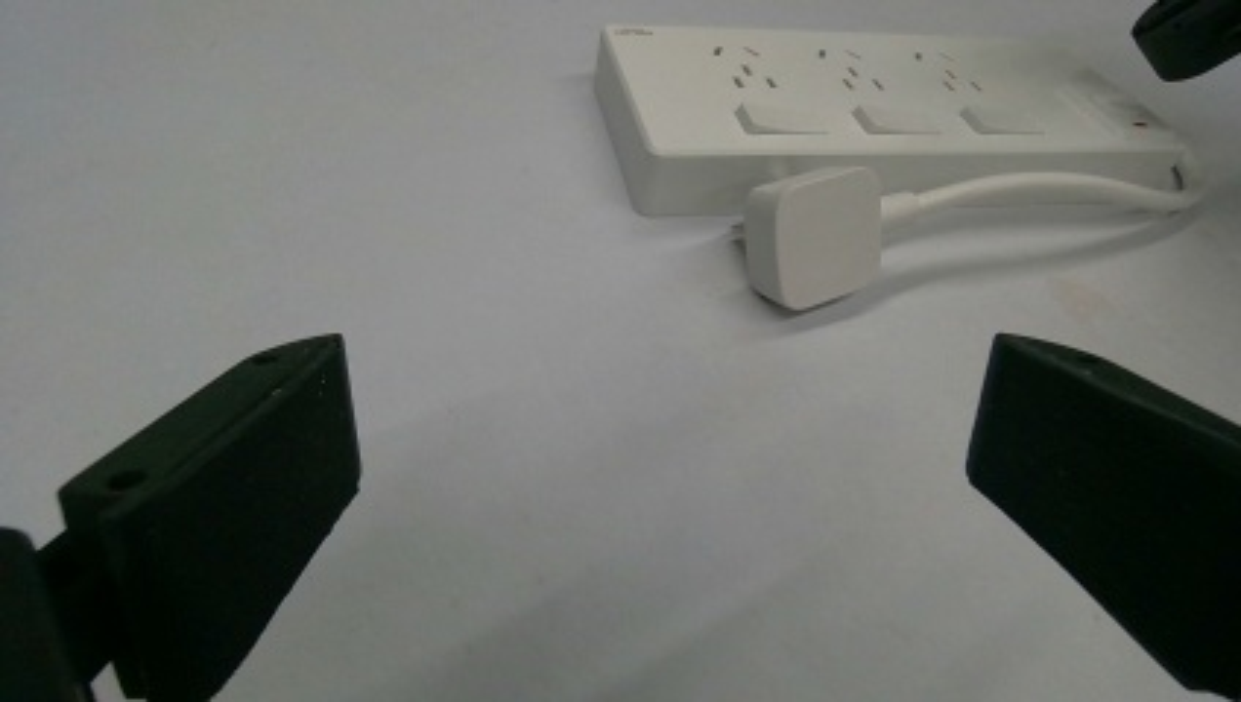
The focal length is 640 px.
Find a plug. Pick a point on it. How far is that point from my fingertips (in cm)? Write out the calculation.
Where the fingertips would meet: pixel (677, 362), depth ≈ 11.2 cm
Plug: pixel (812, 212), depth ≈ 17.2 cm
Ahead = object depth − fingertip depth = 17.2 − 11.2 = 6.0 cm
Right of the fingertips ≈ 4.2 cm
Down from the fingertips ≈ -4.0 cm
Total distance = √(ahead² + right² + down²) = √(6.0² + 4.2² + (-4.0)²) = 8.3 cm
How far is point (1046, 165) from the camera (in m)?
0.23
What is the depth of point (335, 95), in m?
0.23
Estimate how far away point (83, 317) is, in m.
0.16
